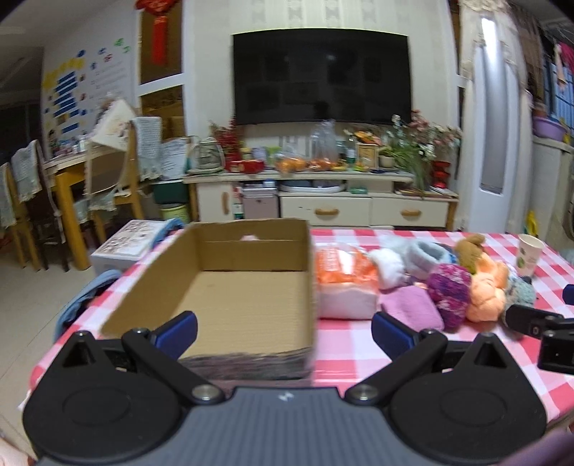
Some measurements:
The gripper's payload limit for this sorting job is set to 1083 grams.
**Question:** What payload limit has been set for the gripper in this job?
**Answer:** 1083 grams

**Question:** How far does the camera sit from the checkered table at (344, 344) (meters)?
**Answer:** 0.31m

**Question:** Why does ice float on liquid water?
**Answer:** Ice floats because it is less dense than liquid water.

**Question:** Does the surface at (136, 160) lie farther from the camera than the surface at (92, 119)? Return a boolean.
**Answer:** false

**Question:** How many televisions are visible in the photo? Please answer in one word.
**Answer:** One

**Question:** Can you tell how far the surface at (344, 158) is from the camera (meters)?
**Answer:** 1.53m

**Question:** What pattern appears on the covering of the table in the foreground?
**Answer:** The covering has a checked pattern of pink or red and white squares.

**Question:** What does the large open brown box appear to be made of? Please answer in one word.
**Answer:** Cardboard

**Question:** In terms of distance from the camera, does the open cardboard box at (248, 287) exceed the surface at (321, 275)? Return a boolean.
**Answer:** true

